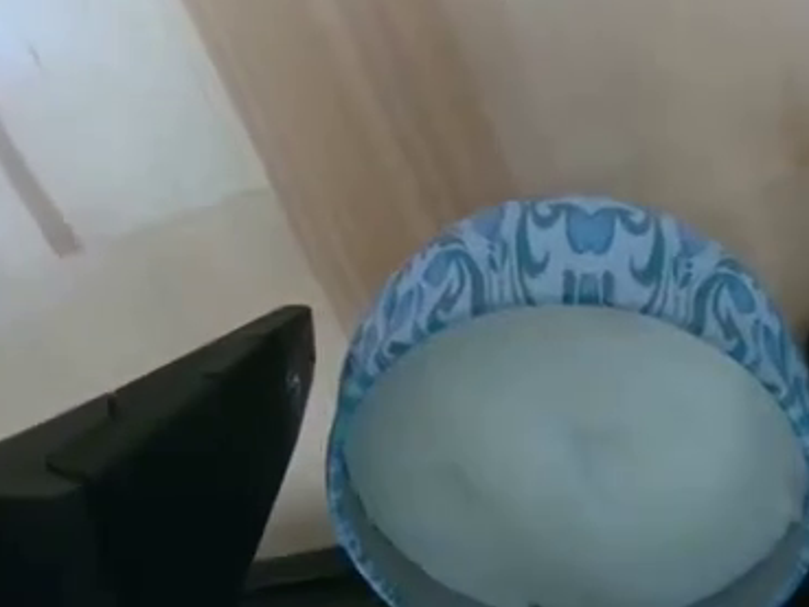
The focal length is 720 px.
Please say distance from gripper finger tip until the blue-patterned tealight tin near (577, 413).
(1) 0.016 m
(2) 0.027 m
(1)
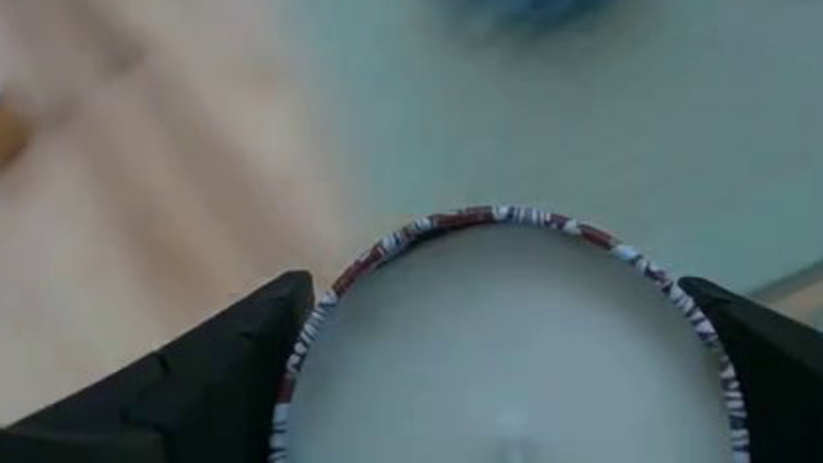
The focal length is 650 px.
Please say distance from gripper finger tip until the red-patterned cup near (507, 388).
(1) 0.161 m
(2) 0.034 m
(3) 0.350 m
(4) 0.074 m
(2)
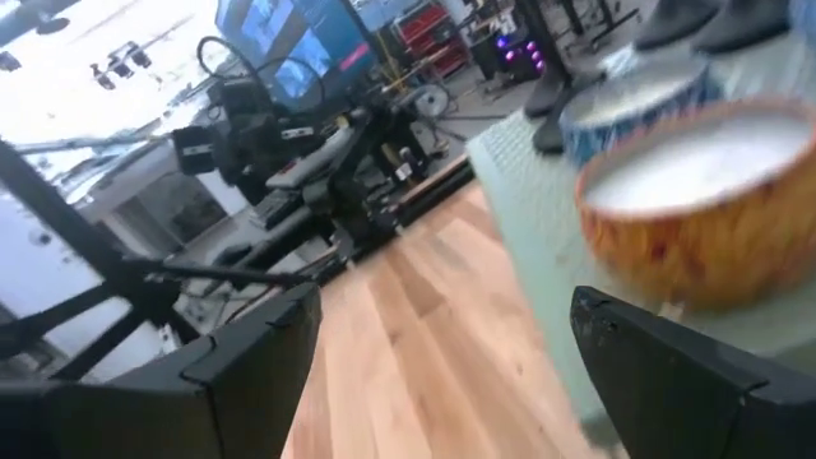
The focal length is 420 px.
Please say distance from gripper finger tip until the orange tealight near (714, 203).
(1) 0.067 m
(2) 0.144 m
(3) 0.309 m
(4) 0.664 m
(1)
